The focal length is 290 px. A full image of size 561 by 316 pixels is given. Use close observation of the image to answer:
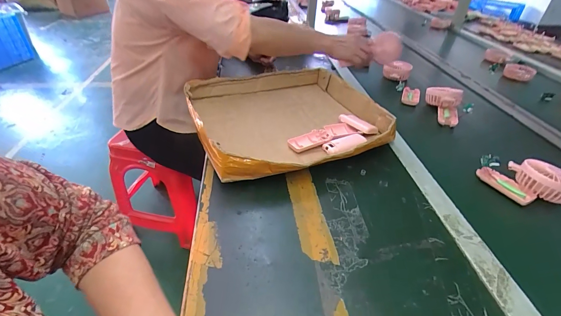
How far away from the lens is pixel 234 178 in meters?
0.496

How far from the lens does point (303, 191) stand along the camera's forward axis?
51.3 cm

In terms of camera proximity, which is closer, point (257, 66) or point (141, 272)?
point (141, 272)

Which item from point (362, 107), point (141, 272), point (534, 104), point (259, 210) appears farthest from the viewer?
point (534, 104)

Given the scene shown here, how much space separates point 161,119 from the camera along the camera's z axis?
0.909 meters

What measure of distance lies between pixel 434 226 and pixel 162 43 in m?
0.777

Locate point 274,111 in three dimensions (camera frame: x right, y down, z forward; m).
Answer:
(-0.016, -0.123, 0.762)

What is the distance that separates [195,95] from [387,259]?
587 millimetres

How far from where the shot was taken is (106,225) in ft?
1.011

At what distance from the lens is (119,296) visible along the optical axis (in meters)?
0.266

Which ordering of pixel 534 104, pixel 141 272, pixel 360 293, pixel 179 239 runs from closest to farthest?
1. pixel 141 272
2. pixel 360 293
3. pixel 534 104
4. pixel 179 239

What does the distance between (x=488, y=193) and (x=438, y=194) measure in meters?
0.145

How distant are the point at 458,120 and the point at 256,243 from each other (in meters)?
0.623

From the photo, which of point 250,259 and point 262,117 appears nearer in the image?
point 250,259

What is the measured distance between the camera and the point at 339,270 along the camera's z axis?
15.58 inches

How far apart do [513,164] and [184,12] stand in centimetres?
81.8

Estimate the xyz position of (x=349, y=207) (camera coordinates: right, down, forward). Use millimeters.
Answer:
(118, 85, 488)

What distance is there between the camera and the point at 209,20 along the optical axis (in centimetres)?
73.3

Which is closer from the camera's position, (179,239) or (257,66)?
(257,66)

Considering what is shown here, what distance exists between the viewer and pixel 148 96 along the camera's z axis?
87.6 cm

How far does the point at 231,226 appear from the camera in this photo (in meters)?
0.446

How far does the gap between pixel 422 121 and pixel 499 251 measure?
0.382m

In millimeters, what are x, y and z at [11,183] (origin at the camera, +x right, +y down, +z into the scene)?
(-214, 20, 227)
